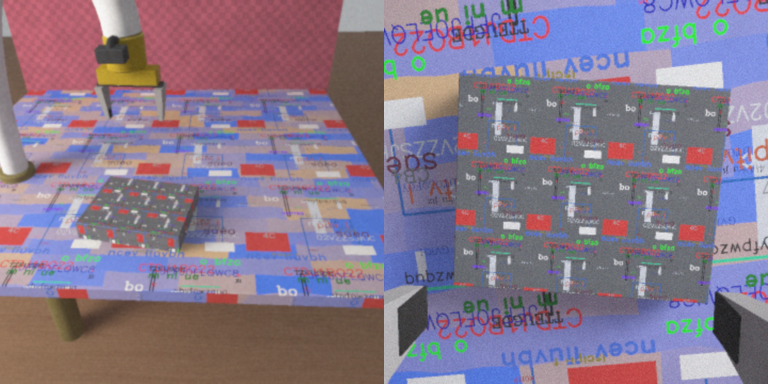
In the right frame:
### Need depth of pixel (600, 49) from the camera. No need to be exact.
34 centimetres or so.

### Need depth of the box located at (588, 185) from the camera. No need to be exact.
31 centimetres or so.

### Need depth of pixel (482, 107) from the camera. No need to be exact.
30 centimetres or so.

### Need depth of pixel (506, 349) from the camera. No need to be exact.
37 centimetres or so.

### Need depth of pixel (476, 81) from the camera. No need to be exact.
30 centimetres or so.

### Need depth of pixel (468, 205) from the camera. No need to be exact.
31 centimetres or so.

